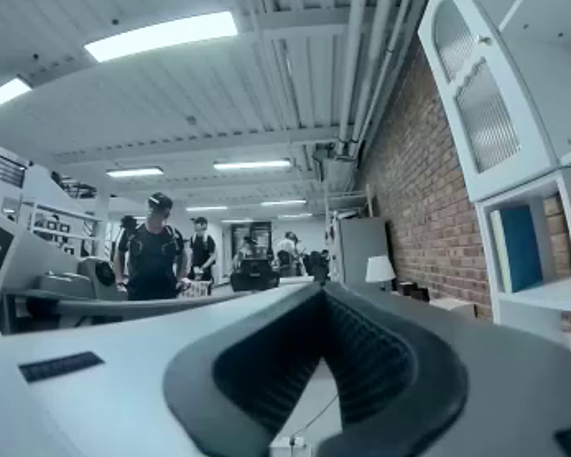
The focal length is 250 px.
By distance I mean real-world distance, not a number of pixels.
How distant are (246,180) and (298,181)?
33.12 inches

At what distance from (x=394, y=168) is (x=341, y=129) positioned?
2.710 feet

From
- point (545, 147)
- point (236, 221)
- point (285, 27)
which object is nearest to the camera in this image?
point (545, 147)

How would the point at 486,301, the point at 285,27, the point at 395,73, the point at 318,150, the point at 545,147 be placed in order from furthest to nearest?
1. the point at 318,150
2. the point at 395,73
3. the point at 285,27
4. the point at 486,301
5. the point at 545,147

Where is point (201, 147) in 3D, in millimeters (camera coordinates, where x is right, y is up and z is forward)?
(-1240, 1125, 3458)

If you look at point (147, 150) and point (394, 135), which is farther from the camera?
point (147, 150)

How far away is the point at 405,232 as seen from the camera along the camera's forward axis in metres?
2.03

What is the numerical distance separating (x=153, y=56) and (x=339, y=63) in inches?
69.27

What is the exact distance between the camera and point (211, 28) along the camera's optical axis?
1213 mm

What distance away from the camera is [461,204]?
1.08 m

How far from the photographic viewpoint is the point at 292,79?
7.378 feet

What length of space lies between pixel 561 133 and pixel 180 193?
4553 mm

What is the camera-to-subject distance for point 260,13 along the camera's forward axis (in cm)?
143.6

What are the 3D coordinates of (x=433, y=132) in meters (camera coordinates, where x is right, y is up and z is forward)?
(0.881, 0.549, 1.238)

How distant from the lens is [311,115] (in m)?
2.94

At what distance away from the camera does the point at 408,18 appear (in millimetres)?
1144

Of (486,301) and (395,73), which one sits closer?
(486,301)

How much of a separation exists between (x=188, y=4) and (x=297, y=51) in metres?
1.00

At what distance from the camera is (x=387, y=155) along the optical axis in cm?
226.5

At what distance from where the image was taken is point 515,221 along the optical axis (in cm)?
47.8

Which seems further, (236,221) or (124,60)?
(236,221)

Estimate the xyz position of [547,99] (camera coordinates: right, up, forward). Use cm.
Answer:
(49.2, 21.7, 27.0)

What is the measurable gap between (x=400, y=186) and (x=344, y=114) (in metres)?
0.91
